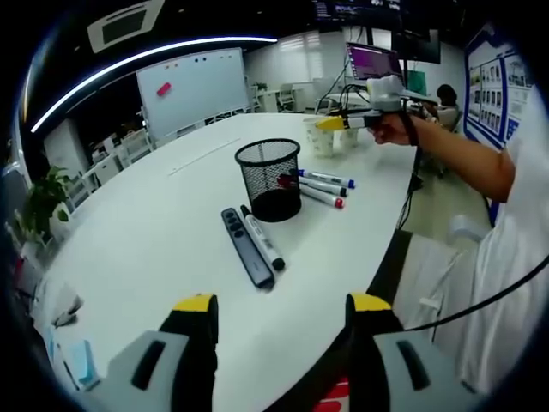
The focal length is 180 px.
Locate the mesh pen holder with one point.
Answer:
(268, 178)

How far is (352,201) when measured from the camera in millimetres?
282

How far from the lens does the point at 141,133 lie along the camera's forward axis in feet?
7.190

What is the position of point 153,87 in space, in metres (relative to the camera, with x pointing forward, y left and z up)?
(0.801, 0.897, 0.850)

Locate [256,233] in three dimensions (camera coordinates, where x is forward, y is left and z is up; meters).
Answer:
(0.235, 0.032, -0.031)

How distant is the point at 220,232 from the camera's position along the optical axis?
0.876 ft

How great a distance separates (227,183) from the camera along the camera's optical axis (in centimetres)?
38.3

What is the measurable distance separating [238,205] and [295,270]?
0.544 feet

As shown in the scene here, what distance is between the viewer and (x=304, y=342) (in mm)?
135

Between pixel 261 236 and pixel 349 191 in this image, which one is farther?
pixel 349 191

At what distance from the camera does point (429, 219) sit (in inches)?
44.75

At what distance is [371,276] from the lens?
17.7cm

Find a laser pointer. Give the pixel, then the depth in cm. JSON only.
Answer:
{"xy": [247, 247], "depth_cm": 21.9}

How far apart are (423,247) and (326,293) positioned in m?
0.303

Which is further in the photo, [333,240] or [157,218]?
[157,218]

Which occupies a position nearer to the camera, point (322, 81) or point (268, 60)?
point (322, 81)

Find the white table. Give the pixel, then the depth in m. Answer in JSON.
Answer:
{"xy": [146, 232], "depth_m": 0.290}

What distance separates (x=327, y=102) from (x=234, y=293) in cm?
252.2

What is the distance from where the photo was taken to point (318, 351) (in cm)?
12.6

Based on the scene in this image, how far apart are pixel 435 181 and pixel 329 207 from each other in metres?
2.122
